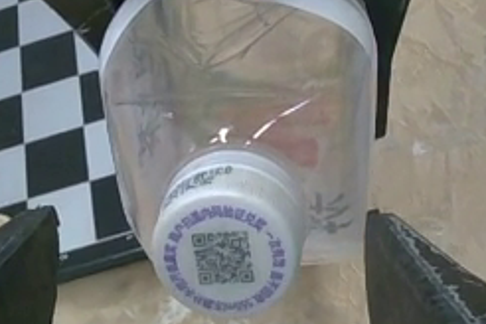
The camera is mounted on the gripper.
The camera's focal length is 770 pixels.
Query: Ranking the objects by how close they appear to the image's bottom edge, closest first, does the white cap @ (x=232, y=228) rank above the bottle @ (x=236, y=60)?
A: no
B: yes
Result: B
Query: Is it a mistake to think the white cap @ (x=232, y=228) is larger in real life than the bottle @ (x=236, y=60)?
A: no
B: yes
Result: B
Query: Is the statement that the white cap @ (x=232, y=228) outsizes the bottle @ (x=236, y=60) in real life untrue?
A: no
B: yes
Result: B
